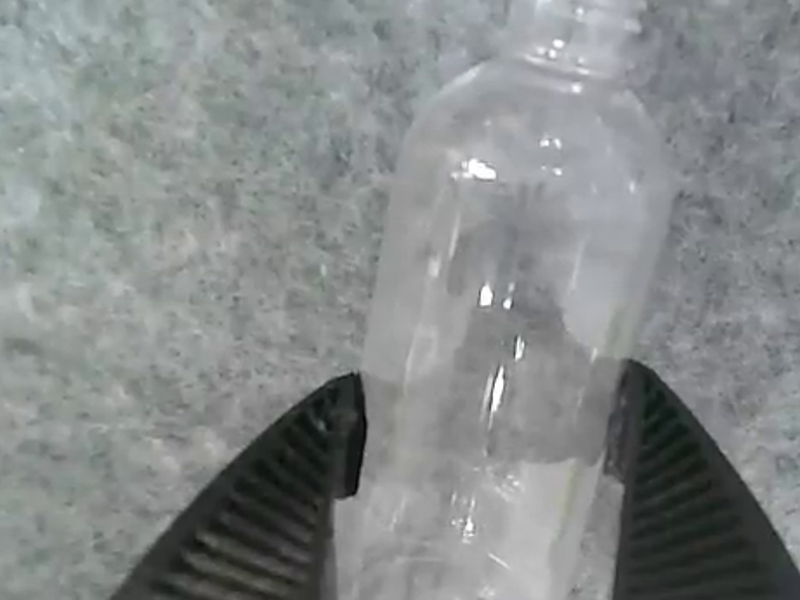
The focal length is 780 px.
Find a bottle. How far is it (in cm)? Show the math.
Location: (533, 193)
Endpoints: (374, 300), (625, 355)
Apparent size = √((625 − 374)² + (355 − 300)²) = 257 px
Real size ≈ 4.6 cm
Distance = focal length × real size ÷ apparent size = 780 × 4.6 ÷ 257 = 14.0 cm
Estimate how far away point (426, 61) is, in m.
0.13
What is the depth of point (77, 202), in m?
0.13
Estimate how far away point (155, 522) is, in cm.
14.9
